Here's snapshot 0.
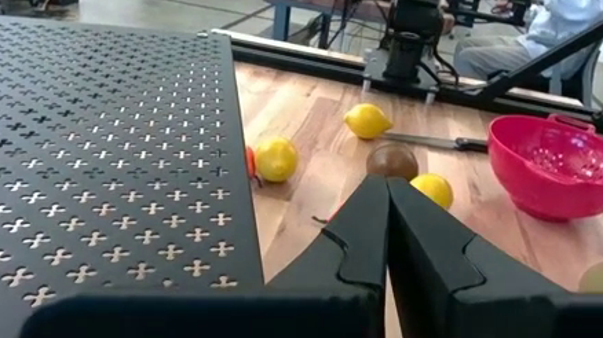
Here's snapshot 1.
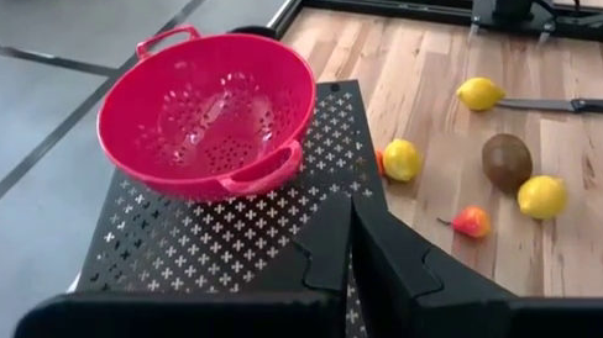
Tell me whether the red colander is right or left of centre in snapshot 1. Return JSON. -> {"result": "left"}
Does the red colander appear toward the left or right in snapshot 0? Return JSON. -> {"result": "right"}
